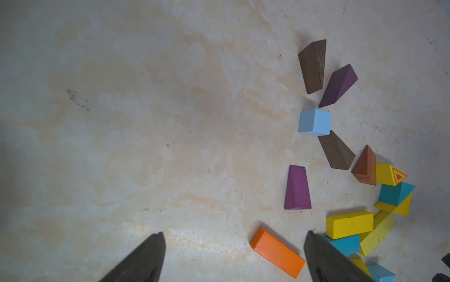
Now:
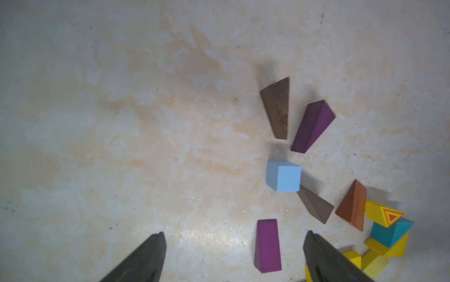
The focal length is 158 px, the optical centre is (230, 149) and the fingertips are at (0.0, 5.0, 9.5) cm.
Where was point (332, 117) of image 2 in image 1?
[355, 79]
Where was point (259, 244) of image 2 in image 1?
[290, 188]
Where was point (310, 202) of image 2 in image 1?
[337, 149]
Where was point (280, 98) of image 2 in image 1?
[319, 53]
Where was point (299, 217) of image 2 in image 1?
[323, 169]
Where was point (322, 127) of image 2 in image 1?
[347, 87]
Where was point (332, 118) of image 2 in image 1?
[355, 80]
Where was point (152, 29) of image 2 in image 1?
out of view
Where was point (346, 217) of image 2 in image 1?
[362, 172]
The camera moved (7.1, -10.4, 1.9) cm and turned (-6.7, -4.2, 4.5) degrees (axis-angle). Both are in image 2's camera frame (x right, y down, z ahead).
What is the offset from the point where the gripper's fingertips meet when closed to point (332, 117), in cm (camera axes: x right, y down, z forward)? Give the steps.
Same point in image 1: (355, 79)
Lens distortion: small
Without the rotation = (355, 79) rotated by (6.7, 4.2, -4.5) degrees = (377, 38)
Shift in y = 38 - 117 = -79 px
Pixels from centre = 38 - 149 = -111 px
Depth = (focal length * move down - pixels from centre * move ahead) / shift = (158 * (-10.4) - (-111) * 1.9) / (-79) = (-1643.2 - (-210.9)) / (-79) = -1432.3 / (-79) = 18.1 cm
Right of the camera ≈ 11.7 cm
Down from the camera ≈ -3.5 cm
Offset = (right, down, depth) - fingertips = (11.7, -3.5, 18.1) - (0.0, 5.0, 9.5) = (11.7, -8.5, 8.6) cm
Would closing now pinch that exact spot? no
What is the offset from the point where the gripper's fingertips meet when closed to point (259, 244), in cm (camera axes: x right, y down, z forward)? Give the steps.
Same point in image 1: (290, 188)
Lens distortion: small
Without the rotation = (290, 188) rotated by (6.7, 4.2, -4.5) degrees = (304, 164)
Shift in y = 164 - 244 = -80 px
Pixels from centre = 164 - 149 = 15 px
Depth = (focal length * move down - pixels from centre * move ahead) / shift = (158 * (-10.4) - 15 * 1.9) / (-80) = (-1643.2 - 28.5) / (-80) = -1671.7 / (-80) = 20.9 cm
Right of the camera ≈ 3.9 cm
Down from the camera ≈ 11.8 cm
Offset = (right, down, depth) - fingertips = (3.9, 11.8, 20.9) - (0.0, 5.0, 9.5) = (3.9, 6.8, 11.4) cm
Would closing now pinch that exact spot? no
